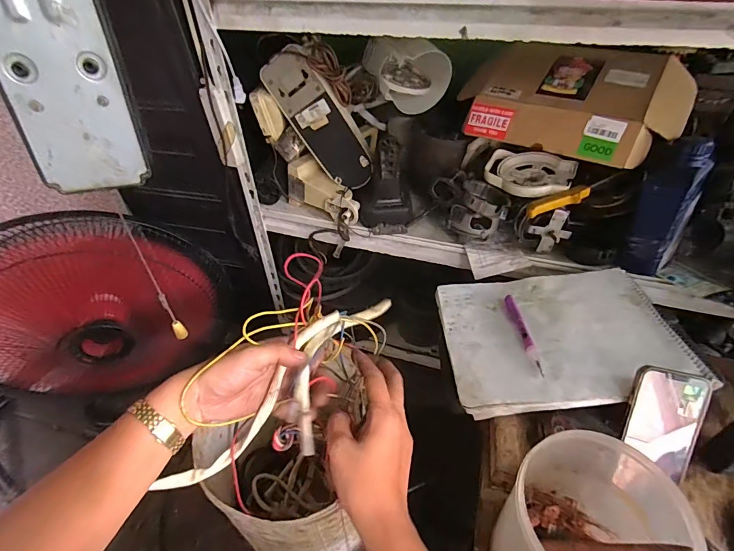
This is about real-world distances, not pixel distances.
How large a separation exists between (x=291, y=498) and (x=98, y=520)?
331mm

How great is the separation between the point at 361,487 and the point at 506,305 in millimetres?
391

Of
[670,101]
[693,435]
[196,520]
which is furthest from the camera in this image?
[196,520]

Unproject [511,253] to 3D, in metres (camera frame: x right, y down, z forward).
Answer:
(0.260, -0.040, 0.688)

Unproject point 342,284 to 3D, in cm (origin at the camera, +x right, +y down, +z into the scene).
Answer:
(-5.8, 2.0, 89.1)

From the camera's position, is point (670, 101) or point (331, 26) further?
point (670, 101)

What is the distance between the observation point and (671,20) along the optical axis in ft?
1.417

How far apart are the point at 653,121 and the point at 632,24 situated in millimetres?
187

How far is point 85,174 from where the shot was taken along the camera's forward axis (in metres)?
0.333

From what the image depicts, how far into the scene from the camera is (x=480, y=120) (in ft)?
2.218

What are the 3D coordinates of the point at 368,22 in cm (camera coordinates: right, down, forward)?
(0.1, -34.6, 52.3)

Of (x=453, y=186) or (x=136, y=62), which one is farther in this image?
(x=453, y=186)

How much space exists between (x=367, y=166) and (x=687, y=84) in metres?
0.545

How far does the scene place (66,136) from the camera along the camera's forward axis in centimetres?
31.7

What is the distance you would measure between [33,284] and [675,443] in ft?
3.073

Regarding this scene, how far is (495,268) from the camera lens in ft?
2.244

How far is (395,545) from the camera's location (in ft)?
0.897

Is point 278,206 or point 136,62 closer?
point 136,62

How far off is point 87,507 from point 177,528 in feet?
1.908

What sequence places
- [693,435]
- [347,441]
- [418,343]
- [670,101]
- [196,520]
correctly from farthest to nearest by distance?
[418,343] > [196,520] > [670,101] > [693,435] > [347,441]

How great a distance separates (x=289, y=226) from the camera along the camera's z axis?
0.842 m

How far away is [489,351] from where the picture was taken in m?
0.541

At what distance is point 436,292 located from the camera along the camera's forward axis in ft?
2.111
